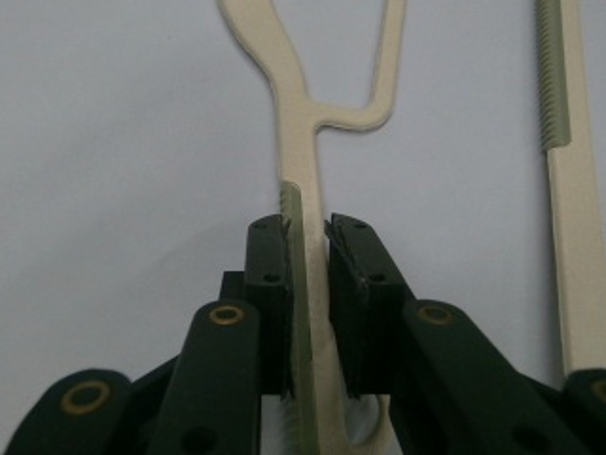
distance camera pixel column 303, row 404 About 8.1 centimeters from the camera.
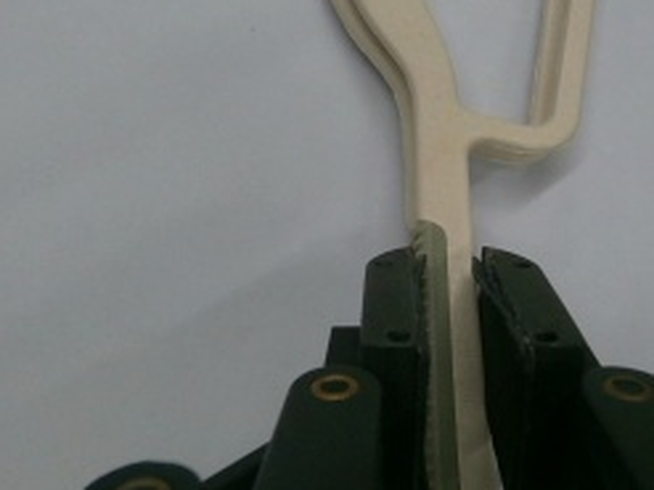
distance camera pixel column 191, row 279 About 12.1 centimeters from the camera.
